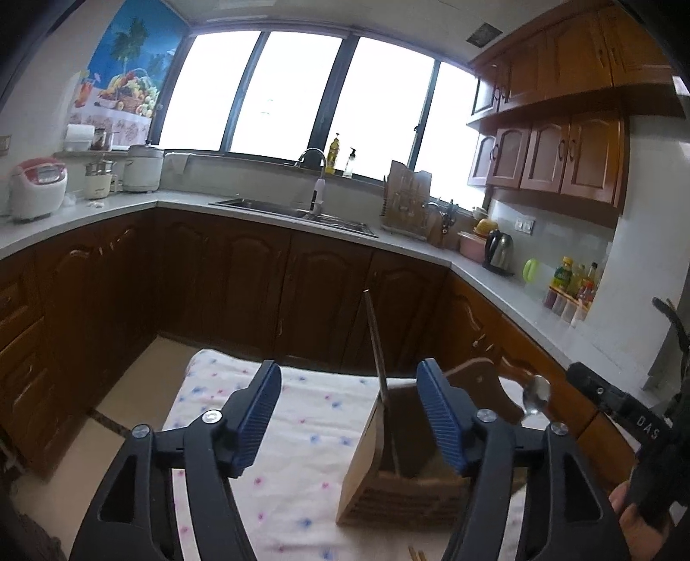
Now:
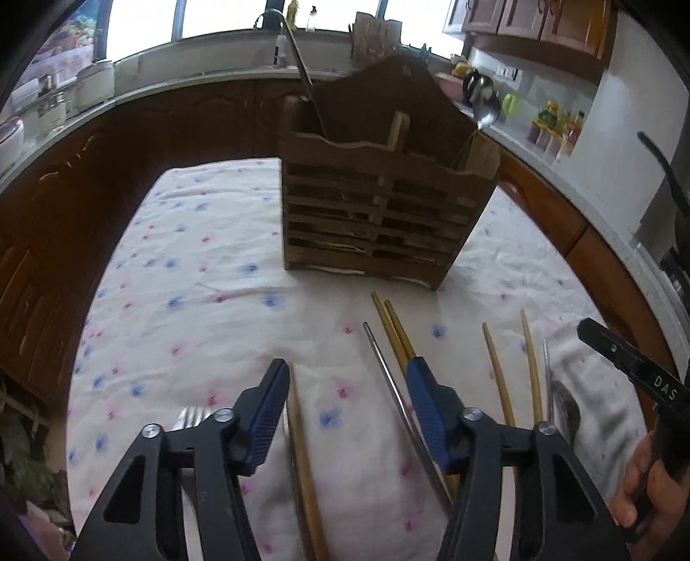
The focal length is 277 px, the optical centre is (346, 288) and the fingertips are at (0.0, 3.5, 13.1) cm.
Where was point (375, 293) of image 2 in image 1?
[412, 545]
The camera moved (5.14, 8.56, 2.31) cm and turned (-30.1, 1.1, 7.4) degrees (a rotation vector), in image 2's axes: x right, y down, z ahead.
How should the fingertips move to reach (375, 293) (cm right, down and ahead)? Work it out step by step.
In image 1: (412, 545)
Lens distortion: too large to triangulate
Estimated depth ~ 22.1 cm
Right of the camera = (x - centre x) * depth / focal length = (375 - 346) * 22.1 / 277 = 2.3 cm
Down from the camera = (y - centre y) * depth / focal length = (293 - 288) * 22.1 / 277 = 0.4 cm
Offset = (right, down, depth) - fingertips = (2.3, 0.4, 22.1) - (0.0, 3.5, 13.1) = (2.3, -3.1, 9.0) cm
Between the fingers? no
